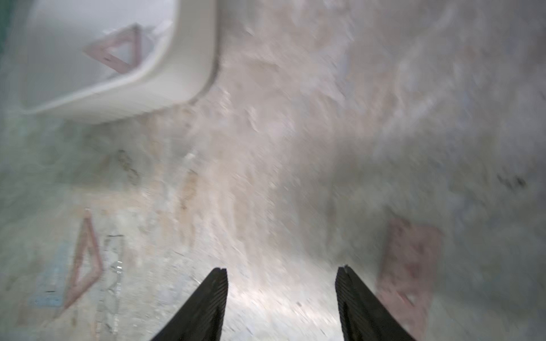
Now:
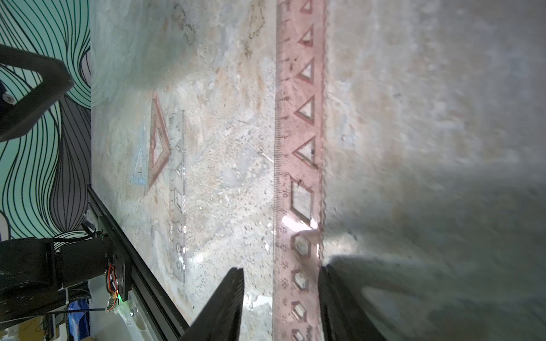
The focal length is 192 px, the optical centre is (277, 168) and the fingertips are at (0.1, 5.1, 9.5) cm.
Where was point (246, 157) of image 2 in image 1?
[181, 280]
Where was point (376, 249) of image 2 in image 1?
out of view
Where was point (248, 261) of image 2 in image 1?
out of view
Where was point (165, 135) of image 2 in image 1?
[96, 254]
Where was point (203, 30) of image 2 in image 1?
[148, 180]
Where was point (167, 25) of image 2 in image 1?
[109, 161]
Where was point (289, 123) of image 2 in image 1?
[212, 260]
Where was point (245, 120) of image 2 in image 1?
[180, 253]
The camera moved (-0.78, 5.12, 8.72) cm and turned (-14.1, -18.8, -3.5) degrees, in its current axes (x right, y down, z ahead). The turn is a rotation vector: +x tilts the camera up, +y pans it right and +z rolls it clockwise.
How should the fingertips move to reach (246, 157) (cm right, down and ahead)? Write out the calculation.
Same point in image 1: (181, 280)
Lens distortion: small, but non-square pixels can throw off triangulation
Estimated depth ≈ 12.7 cm
Right of the camera = (x - centre x) × depth / focal length = (246 - 277) × 12.7 / 192 = -2.1 cm
Down from the camera = (y - centre y) × depth / focal length = (157 - 168) × 12.7 / 192 = -0.7 cm
From the fingertips = (right, down, depth) - fingertips = (-2.1, -0.7, 12.7) - (0.1, 5.1, 9.5) = (-2.2, -5.8, 3.2) cm
If I closed now, would that point be between the fingertips? no
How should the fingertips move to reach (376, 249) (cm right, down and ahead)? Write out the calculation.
Same point in image 1: out of view, so can't triangulate
Estimated depth ≈ 8.1 cm
Right of the camera ≈ 4.2 cm
Down from the camera ≈ 3.2 cm
From the fingertips = (right, down, depth) - fingertips = (4.2, 3.2, 8.1) - (0.1, 5.1, 9.5) = (4.1, -1.9, -1.4) cm
If I closed now, would that point be between the fingertips? no
